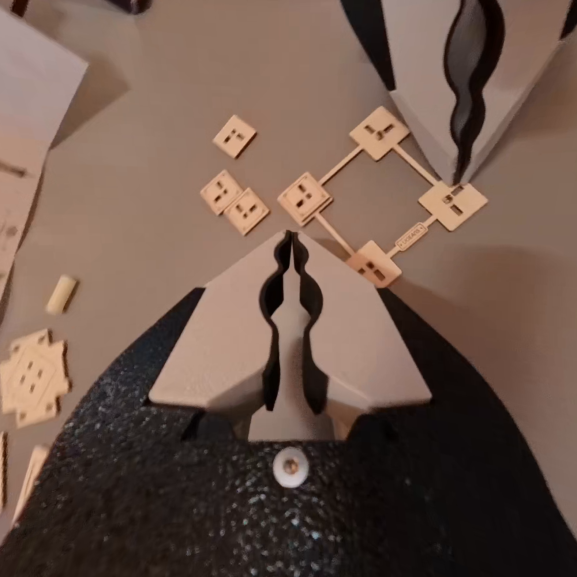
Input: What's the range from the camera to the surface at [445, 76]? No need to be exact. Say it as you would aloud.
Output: four inches
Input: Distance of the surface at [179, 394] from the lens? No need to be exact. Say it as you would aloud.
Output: three inches
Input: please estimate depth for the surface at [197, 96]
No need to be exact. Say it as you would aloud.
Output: eight inches
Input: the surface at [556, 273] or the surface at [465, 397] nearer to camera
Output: the surface at [465, 397]
